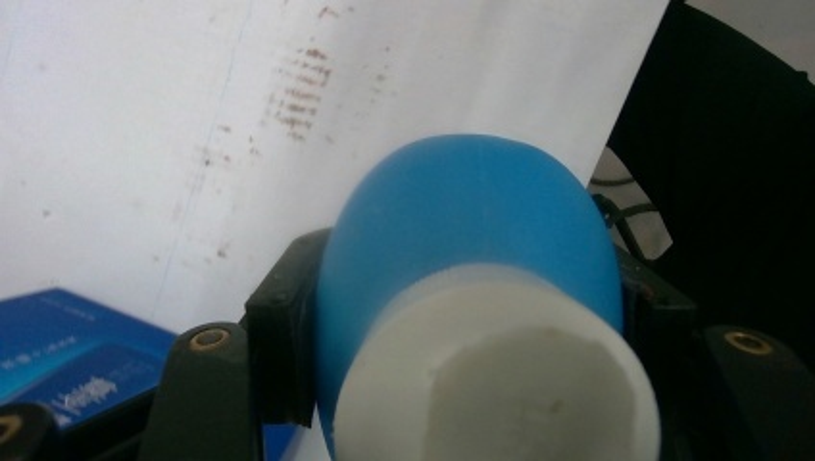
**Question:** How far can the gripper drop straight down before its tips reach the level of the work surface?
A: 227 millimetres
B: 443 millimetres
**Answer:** A

